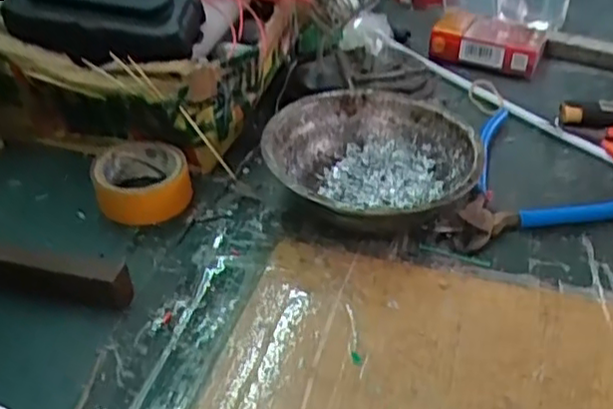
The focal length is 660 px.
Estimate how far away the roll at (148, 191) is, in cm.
39.3
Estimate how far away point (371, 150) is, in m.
0.380
